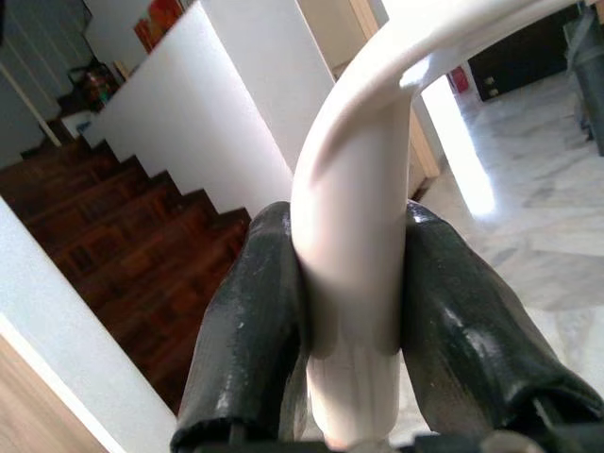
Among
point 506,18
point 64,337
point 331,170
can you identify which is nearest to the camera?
point 331,170

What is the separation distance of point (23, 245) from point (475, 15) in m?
1.055

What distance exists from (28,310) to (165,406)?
0.427m

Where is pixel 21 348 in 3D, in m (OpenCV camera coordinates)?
(-0.645, 0.296, 0.871)

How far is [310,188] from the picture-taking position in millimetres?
63

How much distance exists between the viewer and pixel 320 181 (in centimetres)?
6.2

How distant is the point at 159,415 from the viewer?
1.014 meters

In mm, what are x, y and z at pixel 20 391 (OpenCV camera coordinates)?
(-856, 521, 1154)

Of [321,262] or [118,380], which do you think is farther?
[118,380]

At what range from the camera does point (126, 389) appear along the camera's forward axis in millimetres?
972

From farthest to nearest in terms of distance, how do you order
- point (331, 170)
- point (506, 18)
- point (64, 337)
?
1. point (64, 337)
2. point (506, 18)
3. point (331, 170)

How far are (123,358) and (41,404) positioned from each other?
46.3 cm

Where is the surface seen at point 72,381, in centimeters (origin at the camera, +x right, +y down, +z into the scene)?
(-54.7, 38.5, 90.0)

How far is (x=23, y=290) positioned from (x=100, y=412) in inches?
13.77

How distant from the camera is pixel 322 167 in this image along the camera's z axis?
61mm

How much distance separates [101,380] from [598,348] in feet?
4.111

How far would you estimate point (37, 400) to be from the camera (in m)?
1.179

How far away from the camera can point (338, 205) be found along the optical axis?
62 millimetres

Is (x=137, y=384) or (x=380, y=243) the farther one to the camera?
(x=137, y=384)

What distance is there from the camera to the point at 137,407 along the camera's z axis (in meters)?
0.980

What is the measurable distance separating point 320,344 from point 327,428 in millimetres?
24

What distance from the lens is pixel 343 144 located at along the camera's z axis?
0.058m
